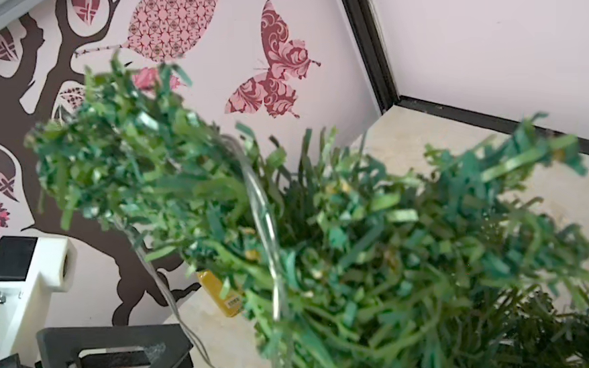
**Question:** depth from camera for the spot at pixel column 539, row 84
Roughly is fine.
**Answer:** approx. 62 centimeters

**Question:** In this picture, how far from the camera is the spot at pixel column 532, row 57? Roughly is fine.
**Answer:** approx. 61 centimeters

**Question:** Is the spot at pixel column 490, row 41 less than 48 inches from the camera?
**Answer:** yep

